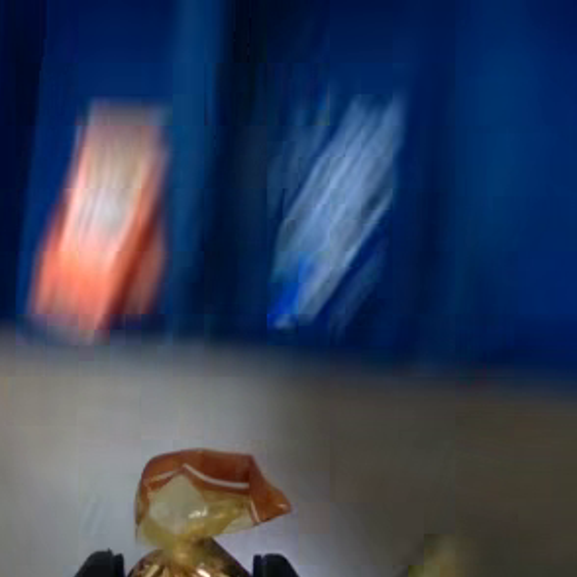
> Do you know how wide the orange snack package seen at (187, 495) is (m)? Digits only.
0.012
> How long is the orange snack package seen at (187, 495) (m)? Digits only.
0.019
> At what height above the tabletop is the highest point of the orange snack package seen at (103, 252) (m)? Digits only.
0.050
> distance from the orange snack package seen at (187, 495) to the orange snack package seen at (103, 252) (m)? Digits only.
0.183
